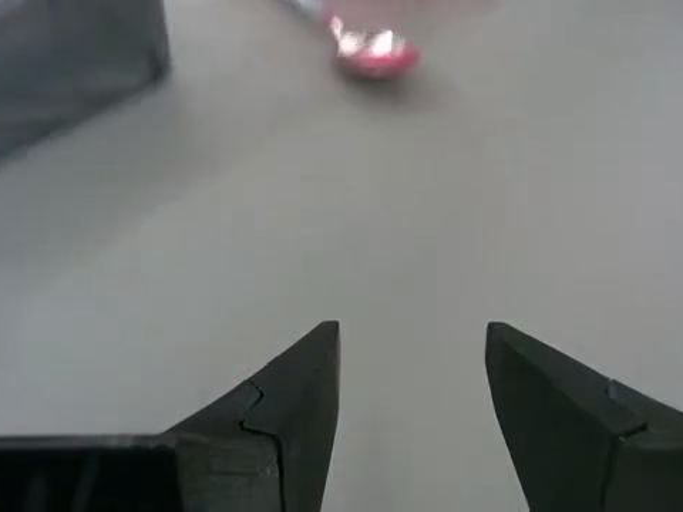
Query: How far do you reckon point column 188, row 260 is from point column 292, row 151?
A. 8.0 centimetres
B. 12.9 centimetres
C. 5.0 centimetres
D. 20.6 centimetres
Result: A. 8.0 centimetres
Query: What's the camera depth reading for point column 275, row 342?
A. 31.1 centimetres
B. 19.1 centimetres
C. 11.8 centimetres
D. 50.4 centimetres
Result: B. 19.1 centimetres
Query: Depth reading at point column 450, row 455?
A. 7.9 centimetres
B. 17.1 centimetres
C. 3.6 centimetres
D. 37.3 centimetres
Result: B. 17.1 centimetres
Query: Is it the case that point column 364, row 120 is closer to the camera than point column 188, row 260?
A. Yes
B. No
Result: B. No
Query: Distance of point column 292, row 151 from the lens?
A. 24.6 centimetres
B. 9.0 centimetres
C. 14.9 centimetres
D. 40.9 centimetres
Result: A. 24.6 centimetres
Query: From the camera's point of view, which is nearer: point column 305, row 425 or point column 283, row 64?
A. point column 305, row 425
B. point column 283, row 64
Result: A. point column 305, row 425
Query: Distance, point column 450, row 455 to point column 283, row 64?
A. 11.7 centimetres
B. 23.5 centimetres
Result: B. 23.5 centimetres
